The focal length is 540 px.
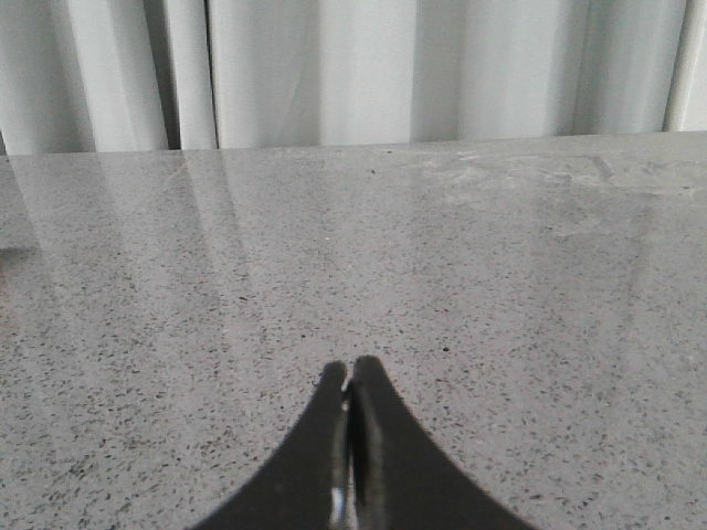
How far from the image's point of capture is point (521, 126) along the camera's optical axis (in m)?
0.651

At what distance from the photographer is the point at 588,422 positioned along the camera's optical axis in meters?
0.226

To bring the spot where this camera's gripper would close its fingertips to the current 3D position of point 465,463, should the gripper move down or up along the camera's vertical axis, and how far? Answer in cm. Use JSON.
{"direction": "down", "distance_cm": 4.8}

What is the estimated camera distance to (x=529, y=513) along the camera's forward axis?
18.8cm

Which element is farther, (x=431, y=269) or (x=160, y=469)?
(x=431, y=269)

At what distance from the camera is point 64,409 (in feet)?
0.803

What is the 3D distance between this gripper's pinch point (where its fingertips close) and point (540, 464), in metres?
0.124

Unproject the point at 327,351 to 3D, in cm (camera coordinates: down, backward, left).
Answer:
(5.1, -27.6, 1.1)

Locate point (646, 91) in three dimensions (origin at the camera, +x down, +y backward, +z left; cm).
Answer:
(-18.5, -63.0, -34.1)

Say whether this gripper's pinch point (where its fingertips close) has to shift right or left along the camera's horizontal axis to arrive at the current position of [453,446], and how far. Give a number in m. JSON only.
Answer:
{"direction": "right", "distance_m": 0.038}

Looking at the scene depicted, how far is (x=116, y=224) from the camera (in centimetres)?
44.6

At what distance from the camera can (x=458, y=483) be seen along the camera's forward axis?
7.0cm

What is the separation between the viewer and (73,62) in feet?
2.086

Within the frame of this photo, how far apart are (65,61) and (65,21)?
48 millimetres

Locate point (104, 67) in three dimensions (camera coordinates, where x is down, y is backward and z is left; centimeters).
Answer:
(-20.6, -61.4, 27.4)

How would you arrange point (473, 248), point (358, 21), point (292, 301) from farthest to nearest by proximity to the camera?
point (358, 21), point (473, 248), point (292, 301)

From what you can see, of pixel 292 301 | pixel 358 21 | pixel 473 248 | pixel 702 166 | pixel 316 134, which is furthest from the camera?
pixel 316 134

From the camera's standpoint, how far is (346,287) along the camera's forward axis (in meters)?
0.335

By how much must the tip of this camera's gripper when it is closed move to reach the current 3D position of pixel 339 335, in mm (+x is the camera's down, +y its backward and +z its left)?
(12, -173, 8)

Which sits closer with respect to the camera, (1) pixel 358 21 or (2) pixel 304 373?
(2) pixel 304 373

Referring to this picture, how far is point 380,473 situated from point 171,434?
180 millimetres

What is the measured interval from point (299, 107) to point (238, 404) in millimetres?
476

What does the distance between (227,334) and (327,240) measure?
130 mm

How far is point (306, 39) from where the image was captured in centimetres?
61.6

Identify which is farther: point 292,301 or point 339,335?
point 292,301

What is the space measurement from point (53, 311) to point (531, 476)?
0.901ft

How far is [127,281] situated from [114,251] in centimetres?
5.4
